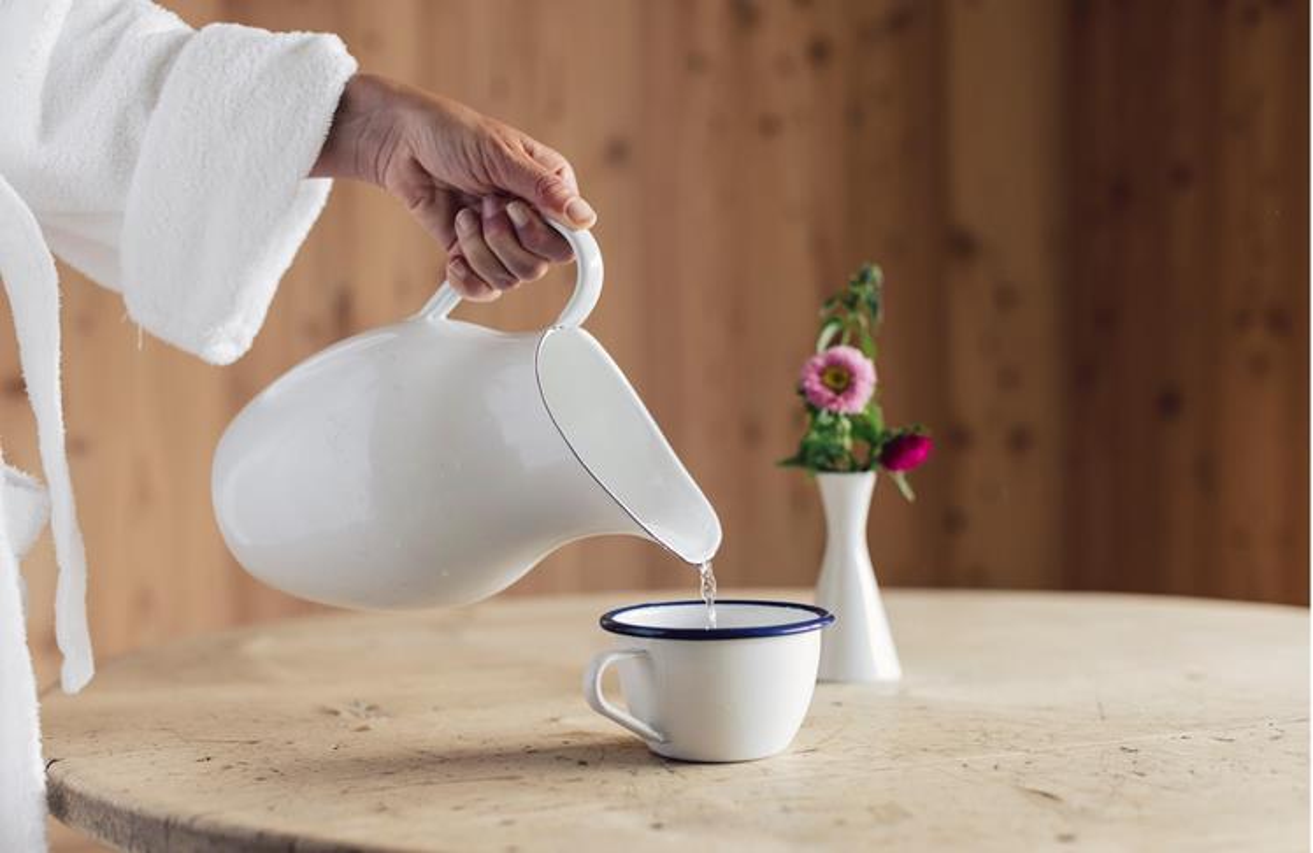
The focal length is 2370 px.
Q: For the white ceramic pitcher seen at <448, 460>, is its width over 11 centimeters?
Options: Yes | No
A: Yes
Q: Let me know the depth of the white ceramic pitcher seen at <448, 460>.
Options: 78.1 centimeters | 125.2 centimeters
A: 125.2 centimeters
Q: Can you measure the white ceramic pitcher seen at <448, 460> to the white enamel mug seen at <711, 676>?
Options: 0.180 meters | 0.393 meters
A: 0.180 meters
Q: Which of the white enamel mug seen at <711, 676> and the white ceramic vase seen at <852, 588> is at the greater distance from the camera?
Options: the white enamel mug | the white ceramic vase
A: the white ceramic vase
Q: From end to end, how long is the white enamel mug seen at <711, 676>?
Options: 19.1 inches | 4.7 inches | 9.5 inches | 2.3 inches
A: 4.7 inches
